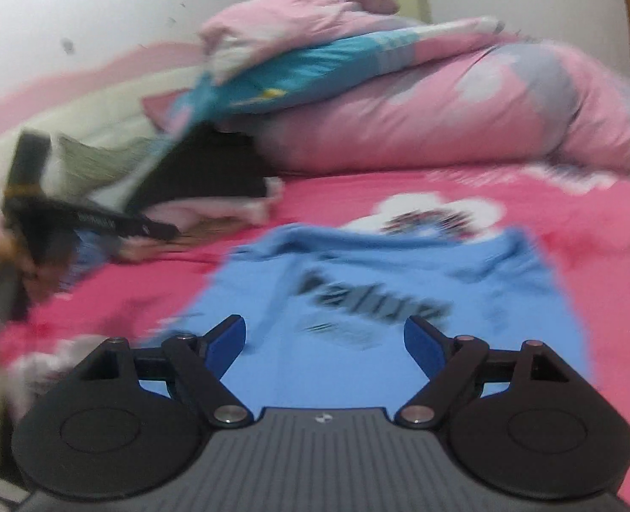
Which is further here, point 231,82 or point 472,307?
point 231,82

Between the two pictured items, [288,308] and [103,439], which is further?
[288,308]

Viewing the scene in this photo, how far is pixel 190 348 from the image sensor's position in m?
0.088

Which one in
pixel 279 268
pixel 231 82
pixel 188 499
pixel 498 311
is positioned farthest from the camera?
pixel 231 82

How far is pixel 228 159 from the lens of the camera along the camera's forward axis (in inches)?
22.33

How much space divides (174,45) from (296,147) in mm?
1427

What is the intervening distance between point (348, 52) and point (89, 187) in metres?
0.975

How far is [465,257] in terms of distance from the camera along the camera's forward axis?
1.067 feet

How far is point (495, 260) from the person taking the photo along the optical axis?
305mm

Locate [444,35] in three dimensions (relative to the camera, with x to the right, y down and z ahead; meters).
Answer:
(0.237, -0.412, 0.449)

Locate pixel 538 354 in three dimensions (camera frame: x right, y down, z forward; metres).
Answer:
(0.070, 0.030, 0.077)

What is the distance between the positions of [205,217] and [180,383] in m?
0.466

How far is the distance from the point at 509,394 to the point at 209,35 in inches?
26.62

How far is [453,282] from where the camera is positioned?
30.6 cm

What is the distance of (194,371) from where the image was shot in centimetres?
7.5

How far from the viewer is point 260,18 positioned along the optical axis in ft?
1.519

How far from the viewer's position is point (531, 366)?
73 millimetres

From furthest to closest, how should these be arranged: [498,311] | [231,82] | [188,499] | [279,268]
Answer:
[231,82]
[279,268]
[498,311]
[188,499]

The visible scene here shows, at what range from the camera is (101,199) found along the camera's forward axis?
0.604m

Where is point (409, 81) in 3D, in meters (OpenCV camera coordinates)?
(0.172, -0.325, 0.504)

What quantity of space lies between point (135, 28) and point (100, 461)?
1877 millimetres

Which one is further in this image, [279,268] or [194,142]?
[194,142]

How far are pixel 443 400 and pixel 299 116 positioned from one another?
59.0 cm
